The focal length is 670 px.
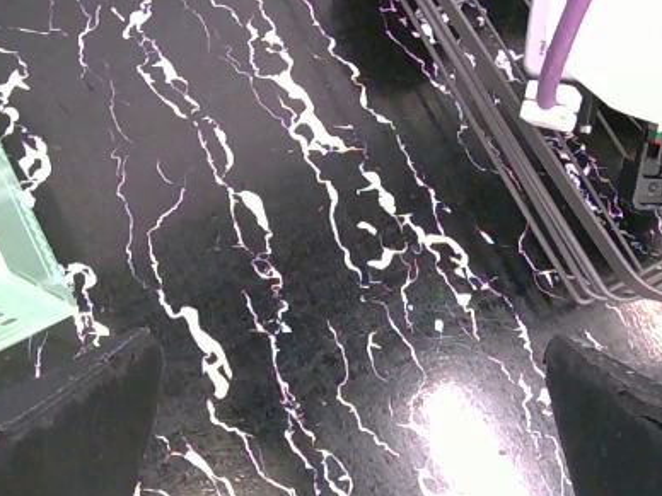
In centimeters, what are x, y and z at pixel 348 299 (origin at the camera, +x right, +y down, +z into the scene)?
(1.0, 2.8, 36.8)

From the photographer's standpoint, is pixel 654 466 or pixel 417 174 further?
pixel 417 174

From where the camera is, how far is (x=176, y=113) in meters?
0.394

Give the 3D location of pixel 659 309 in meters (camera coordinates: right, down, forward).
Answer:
(0.191, 0.036, 0.374)

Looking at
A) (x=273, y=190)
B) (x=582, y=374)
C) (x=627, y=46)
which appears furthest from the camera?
(x=273, y=190)

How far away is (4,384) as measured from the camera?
0.348 meters

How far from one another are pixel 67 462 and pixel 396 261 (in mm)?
284

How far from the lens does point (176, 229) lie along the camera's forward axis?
375 mm

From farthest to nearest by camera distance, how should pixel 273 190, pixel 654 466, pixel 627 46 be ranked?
pixel 273 190
pixel 627 46
pixel 654 466

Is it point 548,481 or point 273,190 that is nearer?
point 548,481

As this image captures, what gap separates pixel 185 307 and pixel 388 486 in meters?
0.144

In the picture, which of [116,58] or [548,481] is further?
[116,58]

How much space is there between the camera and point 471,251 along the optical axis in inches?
14.92

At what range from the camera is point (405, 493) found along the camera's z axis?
1.120 feet

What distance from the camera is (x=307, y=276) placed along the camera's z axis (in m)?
0.371

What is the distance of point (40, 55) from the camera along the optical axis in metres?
0.400

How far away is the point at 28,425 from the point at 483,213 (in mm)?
325

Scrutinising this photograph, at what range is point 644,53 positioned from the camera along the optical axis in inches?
9.66

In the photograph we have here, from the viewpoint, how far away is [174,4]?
413mm

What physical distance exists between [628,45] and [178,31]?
0.877 ft

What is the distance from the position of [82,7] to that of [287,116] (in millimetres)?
142

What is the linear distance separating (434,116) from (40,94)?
0.231 metres

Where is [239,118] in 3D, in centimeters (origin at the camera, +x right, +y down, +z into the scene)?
(-5.3, -7.6, 39.5)
